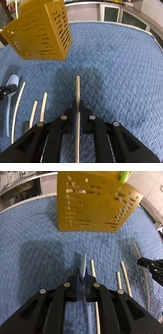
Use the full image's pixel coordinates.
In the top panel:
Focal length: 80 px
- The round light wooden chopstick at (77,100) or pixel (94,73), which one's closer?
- The round light wooden chopstick at (77,100).
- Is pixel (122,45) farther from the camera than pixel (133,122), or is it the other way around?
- Pixel (122,45).
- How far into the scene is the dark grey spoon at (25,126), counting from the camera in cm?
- ~10.8 cm.
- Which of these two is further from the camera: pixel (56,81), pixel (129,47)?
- Pixel (129,47).
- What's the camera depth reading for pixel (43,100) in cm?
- ~13.5 cm.
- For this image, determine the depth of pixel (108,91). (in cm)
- ~13.7 cm.
